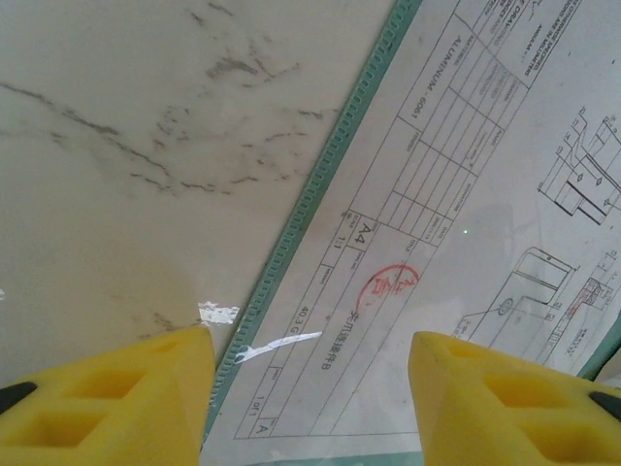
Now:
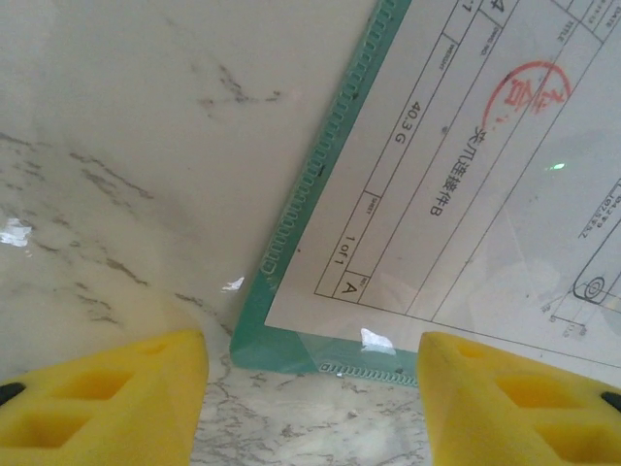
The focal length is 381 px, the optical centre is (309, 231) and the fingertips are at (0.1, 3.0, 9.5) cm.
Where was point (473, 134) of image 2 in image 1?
[349, 315]
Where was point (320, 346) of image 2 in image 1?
out of view
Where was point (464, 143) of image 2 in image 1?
[343, 322]
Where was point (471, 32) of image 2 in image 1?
[342, 258]
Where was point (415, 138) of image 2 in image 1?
[306, 327]
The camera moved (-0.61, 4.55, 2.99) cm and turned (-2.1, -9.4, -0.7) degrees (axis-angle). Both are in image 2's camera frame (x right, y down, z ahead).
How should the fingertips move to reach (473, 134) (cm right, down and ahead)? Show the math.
In image 1: (349, 315)
Lens distortion: small
Corrected for the turn = (349, 315) rotated by (2.1, 9.4, 0.7) degrees = (412, 304)
Parallax in y = 304 - 134 = 170 px
Pixels from centre = 304 - 231 = 73 px
Depth = (focal length * move down - pixels from centre * move ahead) / parallax = (381 * 4.55 - 73 * 2.99) / 170 = (1733.55 - 218.27) / 170 = 1515.28 / 170 = 8.9 cm
Right of the camera = (x - centre x) * depth / focal length = (473 - 309) * 8.9 / 381 = 3.8 cm
Down from the camera = (y - centre y) * depth / focal length = (134 - 231) * 8.9 / 381 = -2.3 cm
From the fingertips = (right, down, depth) - fingertips = (3.8, -2.3, 8.9) - (0.1, 3.0, 9.5) = (3.7, -5.3, -0.6) cm
Would closing now pinch that exact spot? no
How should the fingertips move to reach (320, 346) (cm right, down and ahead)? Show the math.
In image 1: out of view, so can't triangulate
Estimated depth ≈ 10.3 cm
Right of the camera = (x - centre x) * depth / focal length = (320 - 309) * 10.3 / 381 = 0.3 cm
Down from the camera = (y - centre y) * depth / focal length = (346 - 231) * 10.3 / 381 = 3.1 cm
From the fingertips = (right, down, depth) - fingertips = (0.3, 3.1, 10.3) - (0.1, 3.0, 9.5) = (0.2, 0.1, 0.8) cm
Would closing now pinch that exact spot? maybe
